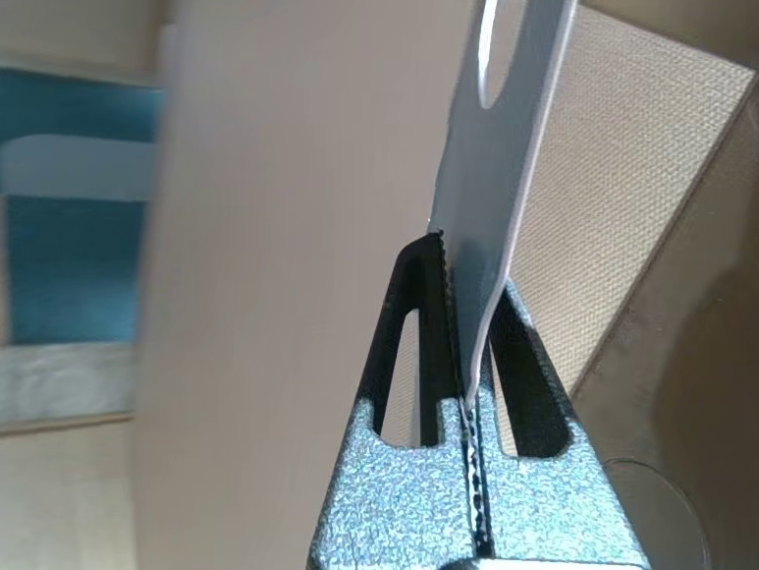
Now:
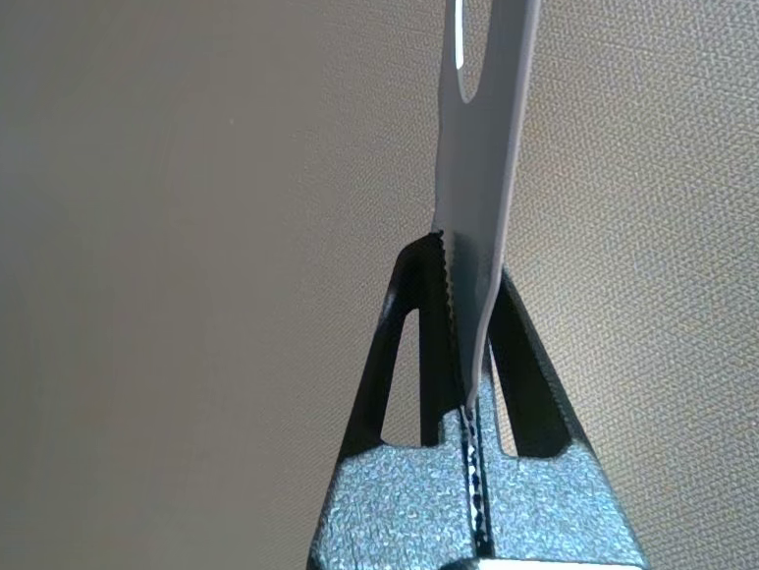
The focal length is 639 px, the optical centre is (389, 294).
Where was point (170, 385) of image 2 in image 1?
[290, 249]
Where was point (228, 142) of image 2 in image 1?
[350, 66]
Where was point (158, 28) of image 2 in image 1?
out of view
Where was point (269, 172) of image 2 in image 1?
[369, 92]
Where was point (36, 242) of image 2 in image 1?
[228, 133]
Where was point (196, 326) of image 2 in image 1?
[311, 206]
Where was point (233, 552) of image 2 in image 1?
[308, 375]
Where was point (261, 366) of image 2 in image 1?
[343, 238]
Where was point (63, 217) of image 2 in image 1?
[246, 115]
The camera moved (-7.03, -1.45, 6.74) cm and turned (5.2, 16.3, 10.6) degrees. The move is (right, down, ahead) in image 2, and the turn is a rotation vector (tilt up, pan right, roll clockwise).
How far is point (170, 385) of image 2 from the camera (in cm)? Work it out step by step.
Same point in image 1: (290, 249)
Lens distortion: small
Without the rotation = (290, 249) rotated by (-5.2, -16.3, -10.6) degrees = (89, 344)
Parallax in x = 89 - 170 = -81 px
Pixels from centre = 89 - 389 = -300 px
Depth = (focal length * move right - pixels from centre * move ahead) / parallax = (639 * (-7.03) - (-300) * 6.74) / (-81) = (-4492.17 - (-2022)) / (-81) = -2470.17 / (-81) = 30.5 cm
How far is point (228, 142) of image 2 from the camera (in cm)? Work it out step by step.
Same point in image 1: (350, 66)
Lens distortion: small
Without the rotation = (350, 66) rotated by (-5.2, -16.3, -10.6) degrees = (125, 145)
Parallax in x = 125 - 228 = -103 px
Pixels from centre = 125 - 389 = -264 px
Depth = (focal length * move right - pixels from centre * move ahead) / parallax = (639 * (-7.03) - (-264) * 6.74) / (-103) = (-4492.17 - (-1779.36)) / (-103) = -2712.81 / (-103) = 26.3 cm
